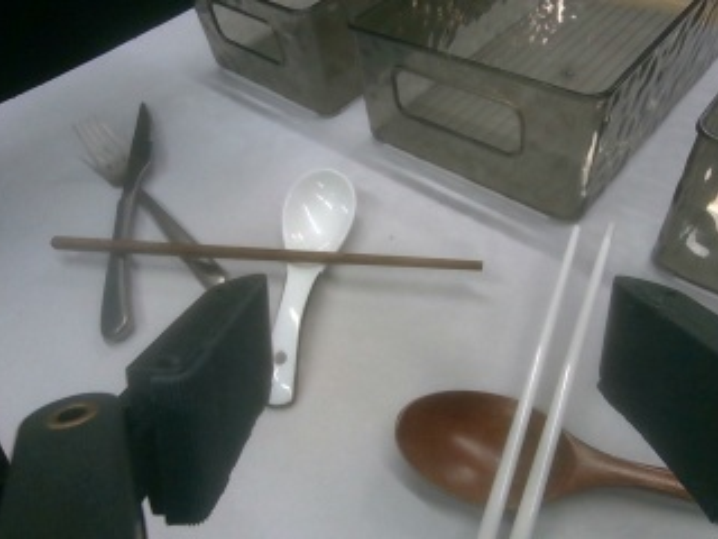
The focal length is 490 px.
At what distance from the camera does the wooden spoon near (479,443) appear? Tell me briefly.
Close to 17.6 cm.
Point (1,403) closer than 40 cm to the lens?
Yes
is point (189,167) behind point (232,75) depth-wise
No
How far off is point (227,230) from whoever took this picture? Tell me briefly.
Close to 29.9 cm.
